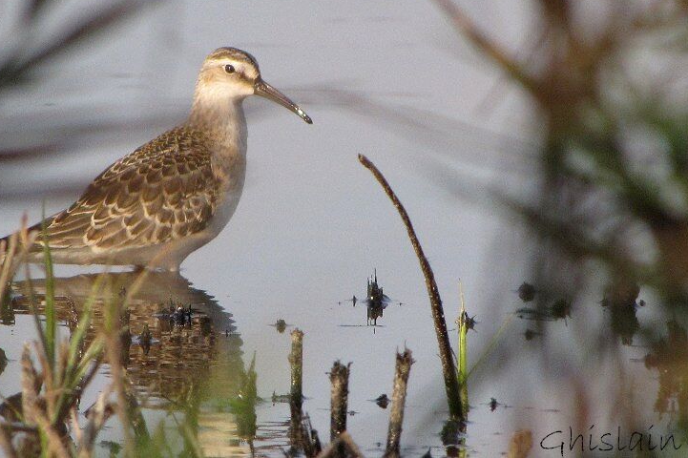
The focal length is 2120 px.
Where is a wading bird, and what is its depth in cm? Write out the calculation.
Position in the image: (167, 181)
Endpoints: (55, 261), (273, 87)
Size in the image = sqrt((273 - 55)**2 + (261 - 87)**2) = 279 px
Actual size ~ 16.8 cm
Distance = focal length * actual size / size in the image = 2120 * 16.8 / 279 = 127.7 cm
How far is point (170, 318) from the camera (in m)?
1.091
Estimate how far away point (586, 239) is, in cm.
60.2
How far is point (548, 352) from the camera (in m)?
0.612
